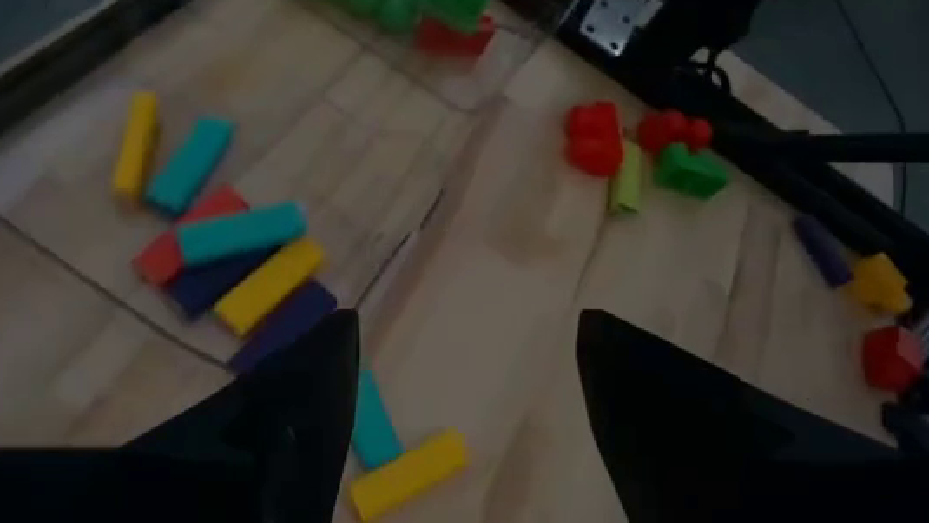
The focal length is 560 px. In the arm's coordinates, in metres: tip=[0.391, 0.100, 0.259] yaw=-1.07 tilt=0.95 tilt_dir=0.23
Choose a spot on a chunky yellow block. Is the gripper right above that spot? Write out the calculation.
Chunky yellow block: pixel (139, 132)
Where the gripper would land: (289, 504)
Error right in the picture ≈ -0.124 m
Error up in the picture ≈ 0.205 m
Picture right, in the arm's axes = (cos(yaw), sin(yaw)) = (cos(-1.07), sin(-1.07)) = (0.480, -0.877)
Picture up, in the arm's axes = (-sin(yaw), cos(yaw)) = (0.877, 0.480)
Move = error right · picture right + error up · picture up = -0.124 · (0.480, -0.877) + 0.205 · (0.877, 0.480) = (0.120, 0.207) m
Target = tip + move = (0.391, 0.100) + (0.120, 0.207) = (0.511, 0.307) m
Distance to move = √(0.120² + 0.207²) = 0.239 m
Lined up (within 0.02 m)? 0.239 ≥ 0.02, so no
